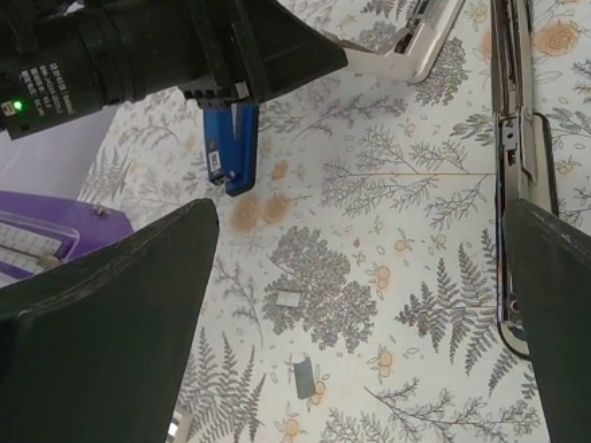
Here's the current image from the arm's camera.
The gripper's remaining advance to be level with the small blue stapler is 10.7in.
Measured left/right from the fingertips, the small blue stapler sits 5.2in left.
